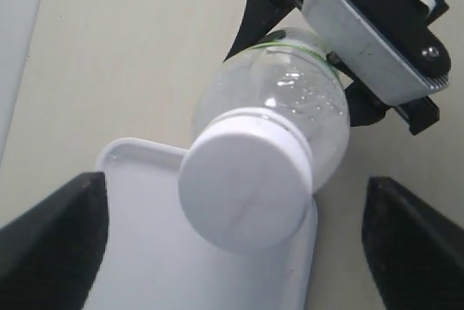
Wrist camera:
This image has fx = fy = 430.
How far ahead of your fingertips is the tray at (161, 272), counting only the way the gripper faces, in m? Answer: approximately 0.177 m
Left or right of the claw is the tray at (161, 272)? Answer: left
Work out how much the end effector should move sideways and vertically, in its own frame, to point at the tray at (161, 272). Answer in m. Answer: left 0.063 m, then down 0.189 m
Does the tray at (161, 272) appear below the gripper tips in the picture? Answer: yes
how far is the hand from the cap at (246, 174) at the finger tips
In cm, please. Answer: approximately 0.9 cm
